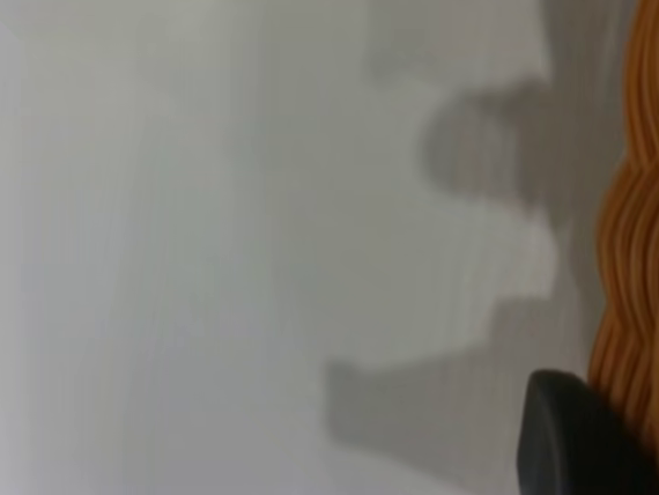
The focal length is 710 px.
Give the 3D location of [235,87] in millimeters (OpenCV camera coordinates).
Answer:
(-27, -46, 203)

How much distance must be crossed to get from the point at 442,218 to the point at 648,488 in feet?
0.351

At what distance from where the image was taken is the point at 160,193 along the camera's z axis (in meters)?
0.216

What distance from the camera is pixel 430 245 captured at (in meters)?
0.192

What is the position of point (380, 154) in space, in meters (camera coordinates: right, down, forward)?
(0.014, -0.025, 0.192)

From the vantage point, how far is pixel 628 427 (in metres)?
0.107

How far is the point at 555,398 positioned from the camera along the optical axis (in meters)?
0.115

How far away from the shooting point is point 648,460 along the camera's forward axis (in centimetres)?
10.1

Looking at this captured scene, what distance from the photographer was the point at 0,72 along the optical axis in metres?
0.228

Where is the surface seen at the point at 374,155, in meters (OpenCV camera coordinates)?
(0.012, -0.025, 0.193)

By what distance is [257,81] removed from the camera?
201 mm

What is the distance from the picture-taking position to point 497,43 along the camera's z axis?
179 millimetres

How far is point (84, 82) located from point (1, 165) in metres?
0.043

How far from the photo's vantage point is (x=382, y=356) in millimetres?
200

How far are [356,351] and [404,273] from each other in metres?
0.027

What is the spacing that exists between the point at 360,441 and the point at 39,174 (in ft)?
0.432

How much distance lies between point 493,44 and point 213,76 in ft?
0.259
